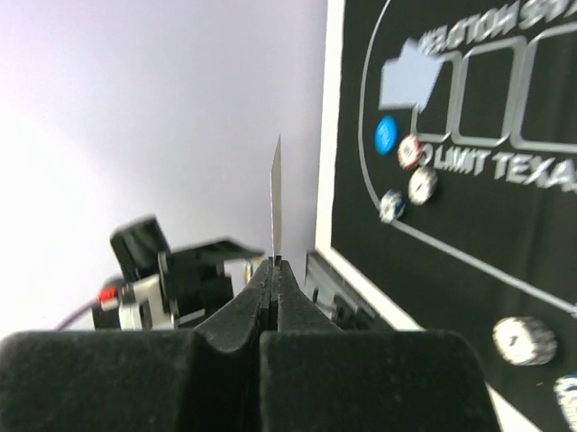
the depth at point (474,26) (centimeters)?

About 36.2 cm.

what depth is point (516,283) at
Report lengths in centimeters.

About 33.1 cm.

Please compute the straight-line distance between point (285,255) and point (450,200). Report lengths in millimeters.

About 541 mm.

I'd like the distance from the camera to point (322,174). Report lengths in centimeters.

About 79.3 cm.

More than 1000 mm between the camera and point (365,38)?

No.

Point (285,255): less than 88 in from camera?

Yes.

